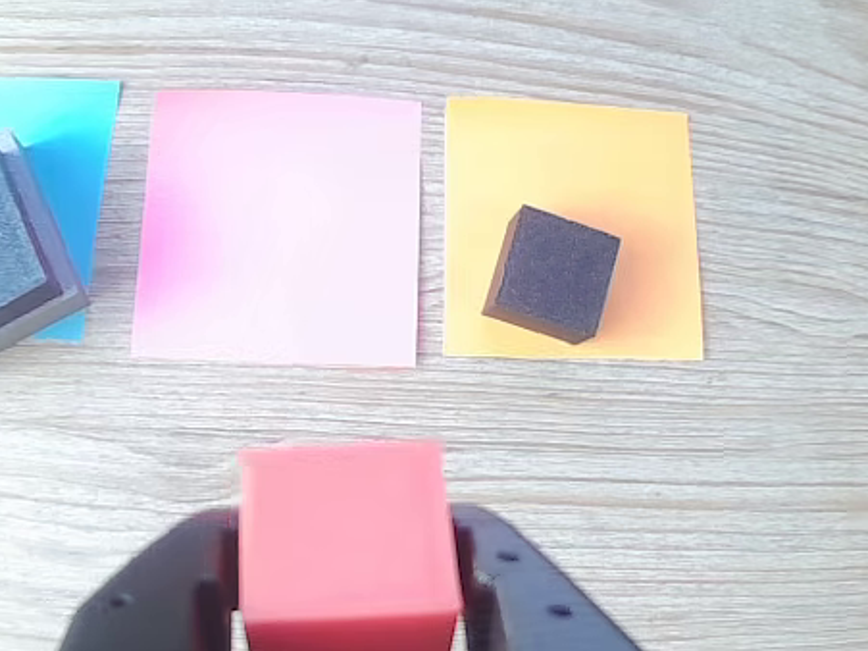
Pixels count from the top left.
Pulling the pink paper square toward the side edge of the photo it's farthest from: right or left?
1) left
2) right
2)
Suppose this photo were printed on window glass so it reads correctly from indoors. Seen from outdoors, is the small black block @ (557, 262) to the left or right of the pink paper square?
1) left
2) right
1)
